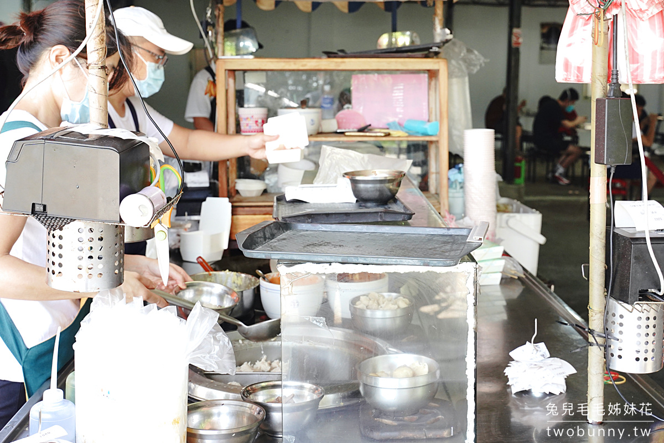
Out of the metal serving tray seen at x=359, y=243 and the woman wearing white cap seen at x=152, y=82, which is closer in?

the metal serving tray

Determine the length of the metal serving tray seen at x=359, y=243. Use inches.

16 inches

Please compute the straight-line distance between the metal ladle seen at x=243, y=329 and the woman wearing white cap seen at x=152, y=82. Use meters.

0.74 meters

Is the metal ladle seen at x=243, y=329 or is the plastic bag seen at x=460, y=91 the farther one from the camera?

the plastic bag

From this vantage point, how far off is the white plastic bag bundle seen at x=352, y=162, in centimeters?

278 centimeters

